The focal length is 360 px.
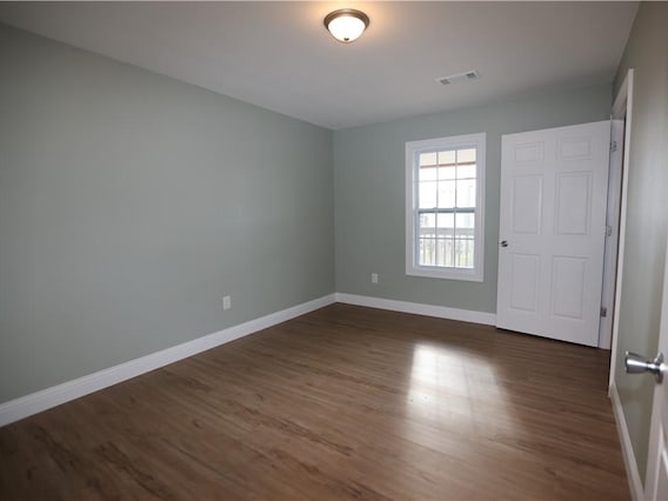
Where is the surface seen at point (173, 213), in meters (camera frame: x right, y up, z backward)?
(-1.40, 0.32, -3.16)

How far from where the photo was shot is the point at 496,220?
12.7ft

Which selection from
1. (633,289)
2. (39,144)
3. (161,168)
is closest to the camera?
(633,289)

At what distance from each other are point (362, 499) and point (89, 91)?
10.2 ft

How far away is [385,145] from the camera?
181 inches

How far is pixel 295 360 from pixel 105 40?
2778 mm

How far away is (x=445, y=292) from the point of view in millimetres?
4292

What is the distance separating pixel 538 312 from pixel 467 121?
2.20 m

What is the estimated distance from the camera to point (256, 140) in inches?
153

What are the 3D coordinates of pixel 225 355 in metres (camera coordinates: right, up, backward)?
(-1.00, -0.97, -3.32)

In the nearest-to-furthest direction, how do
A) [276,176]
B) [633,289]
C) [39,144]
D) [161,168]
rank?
1. [633,289]
2. [39,144]
3. [161,168]
4. [276,176]

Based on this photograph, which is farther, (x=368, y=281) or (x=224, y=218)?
(x=368, y=281)

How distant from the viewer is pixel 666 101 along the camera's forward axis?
4.72 ft

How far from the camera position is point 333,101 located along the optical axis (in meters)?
3.73

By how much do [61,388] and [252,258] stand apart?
1.91 m

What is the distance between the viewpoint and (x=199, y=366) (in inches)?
123

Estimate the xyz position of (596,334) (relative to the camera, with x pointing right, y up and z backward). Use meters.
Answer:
(2.46, -0.79, -3.23)

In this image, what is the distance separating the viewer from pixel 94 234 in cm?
267

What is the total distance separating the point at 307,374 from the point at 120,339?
1.49 m

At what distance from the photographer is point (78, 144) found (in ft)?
8.42

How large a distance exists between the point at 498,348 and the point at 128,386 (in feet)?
10.4

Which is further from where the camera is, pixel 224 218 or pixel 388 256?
pixel 388 256
